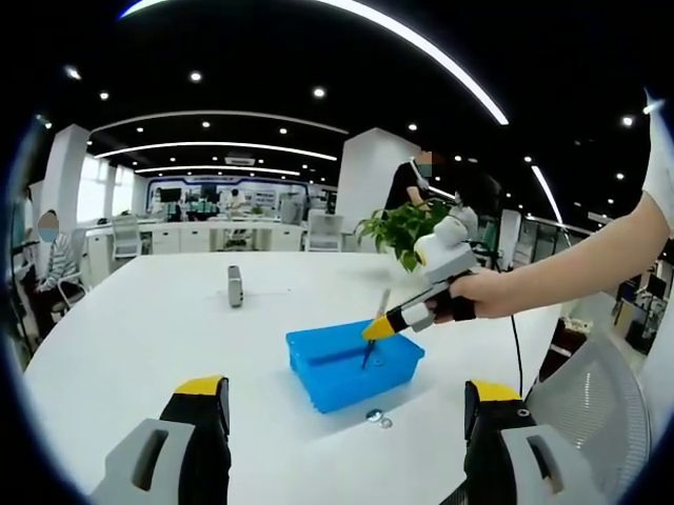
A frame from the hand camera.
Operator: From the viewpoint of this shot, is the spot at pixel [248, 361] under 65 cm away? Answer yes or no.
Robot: yes
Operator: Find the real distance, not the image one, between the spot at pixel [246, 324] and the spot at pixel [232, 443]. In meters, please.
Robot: 0.265 m
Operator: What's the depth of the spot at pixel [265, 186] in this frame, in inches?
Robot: 183.8 in
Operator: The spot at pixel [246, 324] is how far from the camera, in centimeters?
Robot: 39.3 cm
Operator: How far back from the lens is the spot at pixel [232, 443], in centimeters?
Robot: 15.3 cm
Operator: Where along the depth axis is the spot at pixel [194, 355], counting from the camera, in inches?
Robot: 10.5 in
